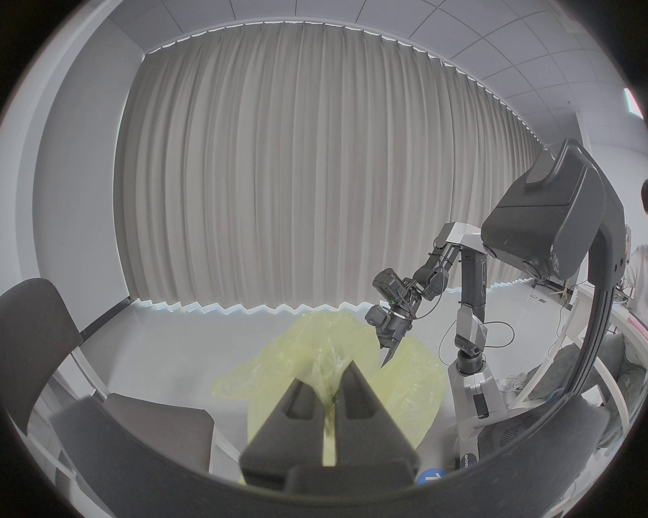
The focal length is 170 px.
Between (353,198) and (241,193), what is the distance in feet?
2.923

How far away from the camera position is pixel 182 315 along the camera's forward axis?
4.158 ft

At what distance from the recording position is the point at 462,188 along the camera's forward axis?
139.3cm

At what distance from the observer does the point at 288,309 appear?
152.5 centimetres

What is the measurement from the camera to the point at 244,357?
37.29 inches

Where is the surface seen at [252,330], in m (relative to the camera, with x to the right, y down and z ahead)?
(-0.557, 0.542, 1.211)

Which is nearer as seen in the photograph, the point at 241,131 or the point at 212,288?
the point at 241,131

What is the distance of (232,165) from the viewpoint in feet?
3.818

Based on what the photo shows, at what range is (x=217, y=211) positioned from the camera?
123.0 centimetres

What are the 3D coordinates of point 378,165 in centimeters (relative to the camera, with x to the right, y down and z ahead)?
(43.1, -76.7, 128.2)

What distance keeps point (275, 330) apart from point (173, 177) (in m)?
1.528

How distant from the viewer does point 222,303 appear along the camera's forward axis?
1414 mm

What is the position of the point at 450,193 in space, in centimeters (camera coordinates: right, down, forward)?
(121.2, -64.1, 140.7)

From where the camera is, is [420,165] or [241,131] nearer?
[241,131]

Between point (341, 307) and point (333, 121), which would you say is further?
point (341, 307)

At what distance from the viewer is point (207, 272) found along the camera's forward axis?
135.7 centimetres

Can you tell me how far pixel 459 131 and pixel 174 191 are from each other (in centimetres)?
273.5

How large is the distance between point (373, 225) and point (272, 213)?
2.734ft

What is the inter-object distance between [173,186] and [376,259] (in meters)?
1.866

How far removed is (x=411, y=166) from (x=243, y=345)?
193.1cm

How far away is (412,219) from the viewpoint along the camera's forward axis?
143.9 centimetres
